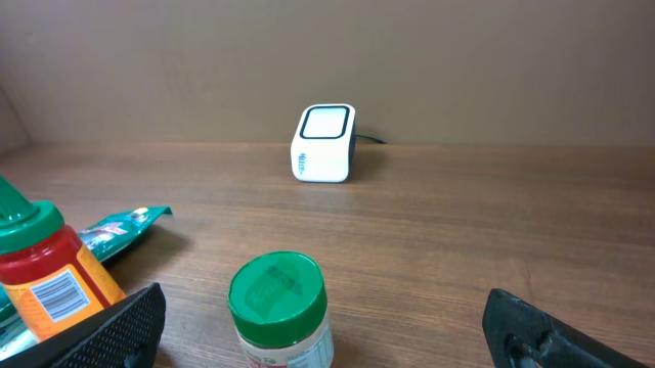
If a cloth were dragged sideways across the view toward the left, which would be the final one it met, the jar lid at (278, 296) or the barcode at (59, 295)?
The barcode

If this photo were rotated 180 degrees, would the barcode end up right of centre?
Yes

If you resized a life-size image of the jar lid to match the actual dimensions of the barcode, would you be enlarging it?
No

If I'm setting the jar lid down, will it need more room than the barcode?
Yes

